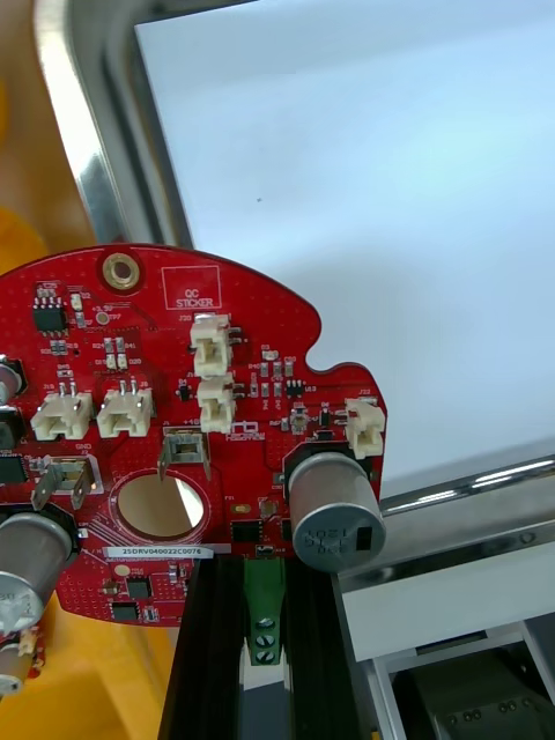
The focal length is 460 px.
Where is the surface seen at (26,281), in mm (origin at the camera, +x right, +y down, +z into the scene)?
(-45, -14, 84)

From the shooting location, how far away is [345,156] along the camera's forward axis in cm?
17.0

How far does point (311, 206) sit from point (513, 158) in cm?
8.2

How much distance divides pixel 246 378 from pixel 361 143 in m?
0.121

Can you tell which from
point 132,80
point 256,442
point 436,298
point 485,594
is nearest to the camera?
point 256,442

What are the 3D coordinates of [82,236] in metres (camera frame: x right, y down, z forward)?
(-0.070, -0.047, 0.172)

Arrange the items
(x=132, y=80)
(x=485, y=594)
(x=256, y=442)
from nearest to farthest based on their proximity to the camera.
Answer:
(x=256, y=442) → (x=132, y=80) → (x=485, y=594)

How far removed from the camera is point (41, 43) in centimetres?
12.9

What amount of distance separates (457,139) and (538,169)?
37 millimetres

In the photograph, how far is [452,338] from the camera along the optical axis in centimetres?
19.9

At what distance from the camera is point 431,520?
8.40 inches

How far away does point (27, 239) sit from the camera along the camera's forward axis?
166 mm

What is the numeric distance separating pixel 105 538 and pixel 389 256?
0.144 m

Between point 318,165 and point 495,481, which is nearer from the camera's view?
point 318,165

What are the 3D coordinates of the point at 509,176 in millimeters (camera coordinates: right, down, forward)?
(96, -72, 178)

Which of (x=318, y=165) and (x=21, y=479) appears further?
(x=318, y=165)

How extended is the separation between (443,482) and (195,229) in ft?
0.552

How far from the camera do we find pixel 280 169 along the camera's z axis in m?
0.169

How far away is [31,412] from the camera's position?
9.4 centimetres

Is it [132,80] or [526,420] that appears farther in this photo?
[526,420]

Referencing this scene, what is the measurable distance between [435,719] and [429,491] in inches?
14.75

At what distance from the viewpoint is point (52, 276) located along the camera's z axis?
0.083 meters

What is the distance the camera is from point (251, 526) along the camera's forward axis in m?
0.103
